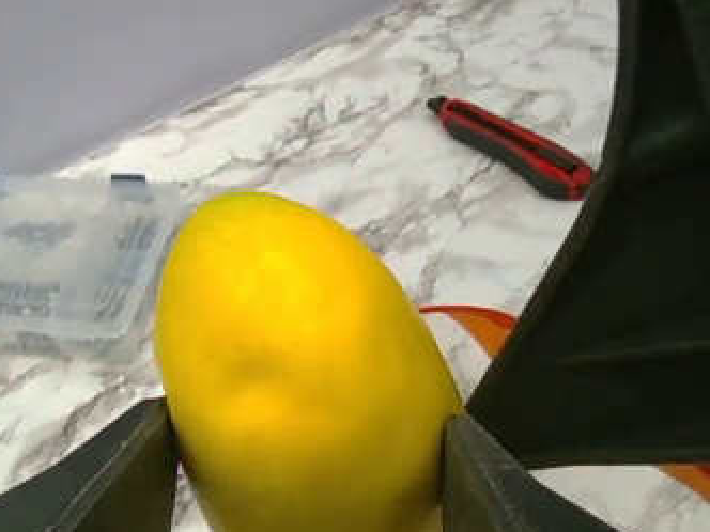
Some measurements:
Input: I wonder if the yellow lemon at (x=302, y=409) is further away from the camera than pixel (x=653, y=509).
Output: No.
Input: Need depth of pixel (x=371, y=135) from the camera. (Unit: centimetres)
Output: 69.0 centimetres.
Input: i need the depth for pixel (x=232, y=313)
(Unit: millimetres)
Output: 131 millimetres.
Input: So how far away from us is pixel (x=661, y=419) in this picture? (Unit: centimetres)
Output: 17.4 centimetres.
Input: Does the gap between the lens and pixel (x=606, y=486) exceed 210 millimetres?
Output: Yes.
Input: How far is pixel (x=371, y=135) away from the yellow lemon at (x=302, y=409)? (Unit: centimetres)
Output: 57.6 centimetres.
